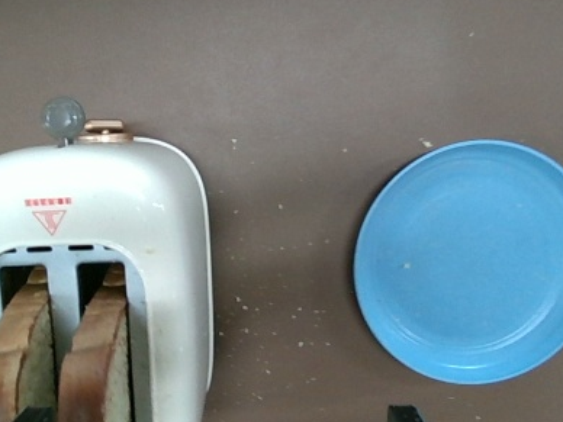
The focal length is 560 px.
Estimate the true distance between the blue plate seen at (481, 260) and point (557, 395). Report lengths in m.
0.146
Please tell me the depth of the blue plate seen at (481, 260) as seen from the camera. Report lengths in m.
0.471
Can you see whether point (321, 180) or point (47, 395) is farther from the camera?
point (321, 180)
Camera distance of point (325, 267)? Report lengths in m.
0.469
